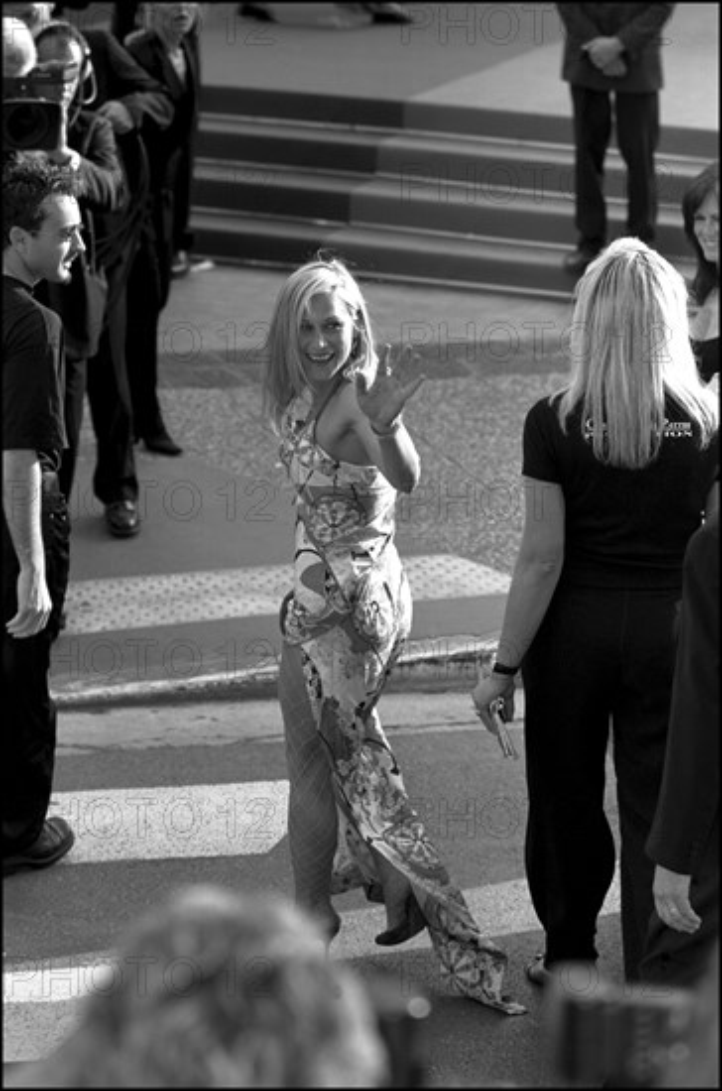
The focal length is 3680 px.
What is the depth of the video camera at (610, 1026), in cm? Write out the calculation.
Edges: (546, 1026), (688, 1026)
Real span: about 14.9 cm
Span in the image = 688 - 546 = 142 px
Depth = focal length * real span / span in the image = 3680 * 14.9 / 142 = 386.1 cm
